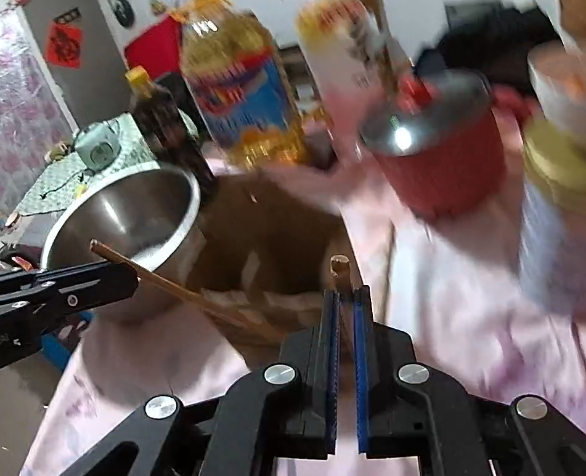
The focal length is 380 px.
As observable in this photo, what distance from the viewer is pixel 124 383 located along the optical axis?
444 millimetres

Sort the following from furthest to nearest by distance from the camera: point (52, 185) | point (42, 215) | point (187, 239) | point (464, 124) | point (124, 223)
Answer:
point (52, 185) → point (42, 215) → point (124, 223) → point (187, 239) → point (464, 124)

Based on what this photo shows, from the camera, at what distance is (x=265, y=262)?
327 mm

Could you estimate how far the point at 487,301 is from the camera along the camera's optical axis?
35.7 centimetres

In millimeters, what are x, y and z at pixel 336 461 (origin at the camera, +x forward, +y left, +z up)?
(301, -32, -205)

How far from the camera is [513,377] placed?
29.2 cm

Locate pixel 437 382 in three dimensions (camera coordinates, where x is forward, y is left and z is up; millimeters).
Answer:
(75, -31, -33)

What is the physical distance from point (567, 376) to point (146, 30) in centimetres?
322.8

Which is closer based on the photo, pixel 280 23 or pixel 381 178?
pixel 381 178

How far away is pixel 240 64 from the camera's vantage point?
54.5 centimetres

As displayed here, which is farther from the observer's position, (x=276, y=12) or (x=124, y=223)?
(x=276, y=12)

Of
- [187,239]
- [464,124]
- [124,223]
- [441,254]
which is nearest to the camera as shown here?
[464,124]

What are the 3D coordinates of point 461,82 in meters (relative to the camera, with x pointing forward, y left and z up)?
(0.398, -0.200, 0.188)

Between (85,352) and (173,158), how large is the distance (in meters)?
0.342

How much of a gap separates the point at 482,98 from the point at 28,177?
8.711ft

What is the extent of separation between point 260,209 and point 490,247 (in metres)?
0.269

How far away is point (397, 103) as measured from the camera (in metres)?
0.433

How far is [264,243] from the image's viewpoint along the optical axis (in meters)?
0.339

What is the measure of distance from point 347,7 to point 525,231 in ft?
1.181

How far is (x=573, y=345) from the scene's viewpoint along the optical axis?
0.278 meters

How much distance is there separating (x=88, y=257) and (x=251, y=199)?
1.304 feet

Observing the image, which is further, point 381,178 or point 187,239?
point 381,178

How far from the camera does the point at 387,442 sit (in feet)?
0.225
